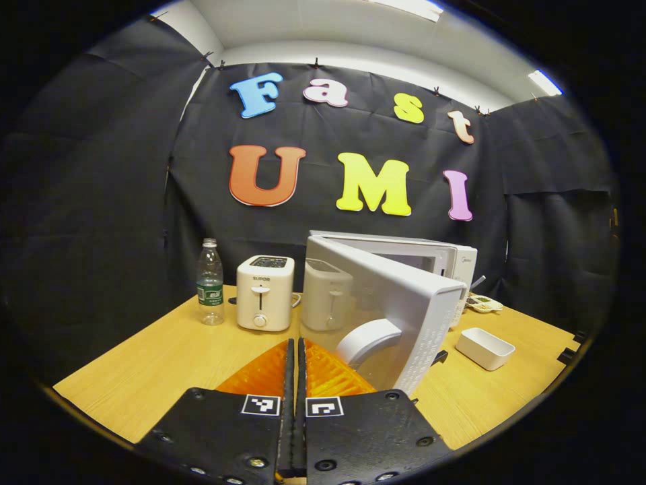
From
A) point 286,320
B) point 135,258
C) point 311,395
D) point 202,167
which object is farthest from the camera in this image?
point 202,167

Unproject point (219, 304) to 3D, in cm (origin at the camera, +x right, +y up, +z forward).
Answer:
(-22.2, -15.4, 41.1)

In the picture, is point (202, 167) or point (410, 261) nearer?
point (410, 261)

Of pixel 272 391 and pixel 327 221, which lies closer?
pixel 272 391

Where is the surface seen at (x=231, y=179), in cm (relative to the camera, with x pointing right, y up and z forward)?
(-35.6, 28.5, 76.3)

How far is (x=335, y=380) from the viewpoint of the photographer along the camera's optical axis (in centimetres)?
8.9

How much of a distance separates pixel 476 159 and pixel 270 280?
49.69 inches

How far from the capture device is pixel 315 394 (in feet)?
0.248

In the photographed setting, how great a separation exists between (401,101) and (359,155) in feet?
1.718

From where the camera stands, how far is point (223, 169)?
2.466 feet

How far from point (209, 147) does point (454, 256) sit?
3.119ft

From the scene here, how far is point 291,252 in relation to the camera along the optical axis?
0.820 meters

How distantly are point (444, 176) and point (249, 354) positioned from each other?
1101mm

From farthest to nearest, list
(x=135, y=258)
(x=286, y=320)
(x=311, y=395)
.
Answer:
(x=135, y=258), (x=286, y=320), (x=311, y=395)

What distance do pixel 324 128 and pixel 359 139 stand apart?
164mm

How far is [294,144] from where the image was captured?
2.666 ft

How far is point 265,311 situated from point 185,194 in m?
0.648

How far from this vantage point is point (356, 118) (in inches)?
33.47

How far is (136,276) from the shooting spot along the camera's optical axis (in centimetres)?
55.5

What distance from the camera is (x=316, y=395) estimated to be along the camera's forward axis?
7.5 cm

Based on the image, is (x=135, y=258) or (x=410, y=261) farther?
(x=135, y=258)

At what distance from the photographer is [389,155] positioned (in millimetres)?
880

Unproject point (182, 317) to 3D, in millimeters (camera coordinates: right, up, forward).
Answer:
(-315, -195, 386)
